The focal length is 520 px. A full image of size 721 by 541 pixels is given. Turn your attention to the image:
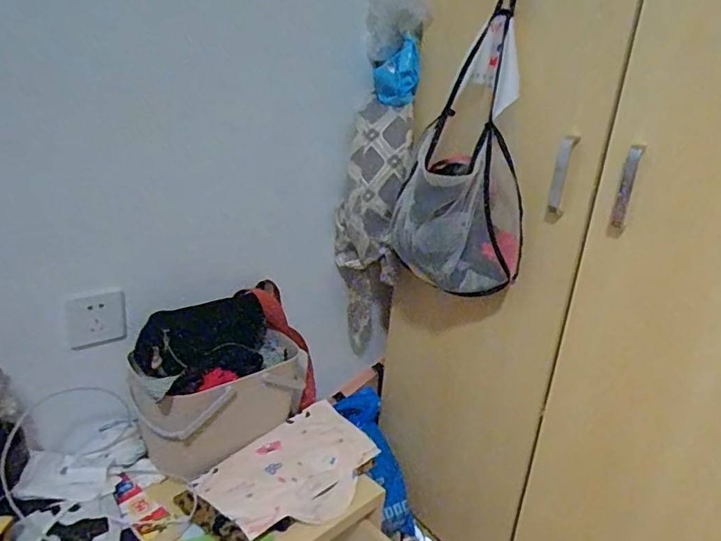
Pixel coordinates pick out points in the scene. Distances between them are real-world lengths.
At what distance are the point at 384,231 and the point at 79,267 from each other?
1.779ft

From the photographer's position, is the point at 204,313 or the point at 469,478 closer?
the point at 204,313

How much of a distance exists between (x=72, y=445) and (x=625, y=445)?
94.4 centimetres

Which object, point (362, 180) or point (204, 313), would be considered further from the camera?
point (362, 180)

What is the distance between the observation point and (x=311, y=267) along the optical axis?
120.5cm

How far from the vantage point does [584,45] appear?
782mm

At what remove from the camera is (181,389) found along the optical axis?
81.7 centimetres

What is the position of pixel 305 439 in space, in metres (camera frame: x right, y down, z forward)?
(-0.096, 0.305, 0.944)

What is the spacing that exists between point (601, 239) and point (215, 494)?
2.414 feet

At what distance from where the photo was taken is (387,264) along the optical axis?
1.128 m

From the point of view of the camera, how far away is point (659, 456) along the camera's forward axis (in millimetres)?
844

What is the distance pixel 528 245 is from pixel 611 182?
0.179 metres

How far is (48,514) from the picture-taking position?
30.17 inches

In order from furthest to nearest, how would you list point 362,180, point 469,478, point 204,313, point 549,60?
1. point 469,478
2. point 362,180
3. point 204,313
4. point 549,60

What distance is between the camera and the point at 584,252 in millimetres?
839

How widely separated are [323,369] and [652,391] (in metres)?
0.752

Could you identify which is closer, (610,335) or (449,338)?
(610,335)

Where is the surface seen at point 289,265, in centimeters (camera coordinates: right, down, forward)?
(-15.8, -1.2, 119.6)

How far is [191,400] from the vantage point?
824 mm

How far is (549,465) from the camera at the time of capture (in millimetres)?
996

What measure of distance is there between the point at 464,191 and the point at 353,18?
1.384ft

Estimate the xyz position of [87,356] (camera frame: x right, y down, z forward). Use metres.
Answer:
(-0.442, 0.140, 0.884)

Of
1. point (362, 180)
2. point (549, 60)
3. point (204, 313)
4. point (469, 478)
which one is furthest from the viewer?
point (469, 478)
